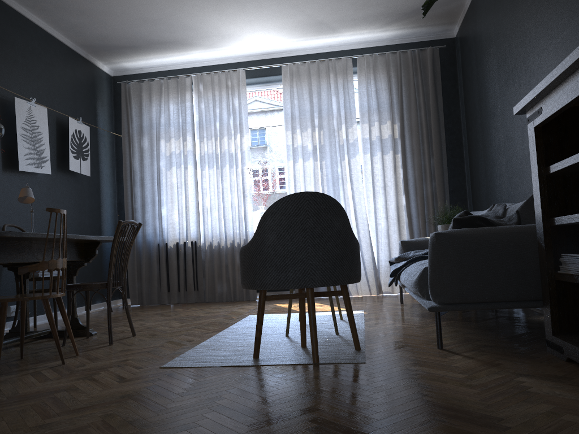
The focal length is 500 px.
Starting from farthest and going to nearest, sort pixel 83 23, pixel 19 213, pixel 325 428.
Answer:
pixel 83 23 > pixel 19 213 > pixel 325 428

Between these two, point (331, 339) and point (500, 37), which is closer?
point (331, 339)

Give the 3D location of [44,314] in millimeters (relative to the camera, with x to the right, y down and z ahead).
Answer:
(-2343, 858, 4805)

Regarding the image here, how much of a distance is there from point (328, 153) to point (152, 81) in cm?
241

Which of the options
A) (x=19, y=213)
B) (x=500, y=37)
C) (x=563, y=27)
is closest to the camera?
(x=563, y=27)

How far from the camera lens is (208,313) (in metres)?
4.74

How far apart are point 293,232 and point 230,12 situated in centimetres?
354

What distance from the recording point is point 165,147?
614 centimetres

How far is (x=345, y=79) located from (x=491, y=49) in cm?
181

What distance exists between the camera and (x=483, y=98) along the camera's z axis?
4.80 meters

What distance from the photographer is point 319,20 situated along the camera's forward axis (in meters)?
5.38

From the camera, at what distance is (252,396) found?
1.86m

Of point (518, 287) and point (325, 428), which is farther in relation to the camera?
point (518, 287)

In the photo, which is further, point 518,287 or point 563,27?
point 563,27

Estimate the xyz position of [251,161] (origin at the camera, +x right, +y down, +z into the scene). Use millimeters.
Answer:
(-486, -805, 6388)

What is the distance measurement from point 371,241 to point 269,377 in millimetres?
3749

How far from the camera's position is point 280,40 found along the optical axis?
5.83 metres

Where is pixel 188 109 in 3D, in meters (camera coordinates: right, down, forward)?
(-1.25, -1.42, 6.17)

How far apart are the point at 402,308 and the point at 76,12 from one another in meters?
4.19

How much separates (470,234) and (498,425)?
1.21 metres

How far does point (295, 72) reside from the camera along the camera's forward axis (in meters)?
5.97

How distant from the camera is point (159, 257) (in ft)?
20.1

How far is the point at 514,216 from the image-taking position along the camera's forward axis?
9.12ft
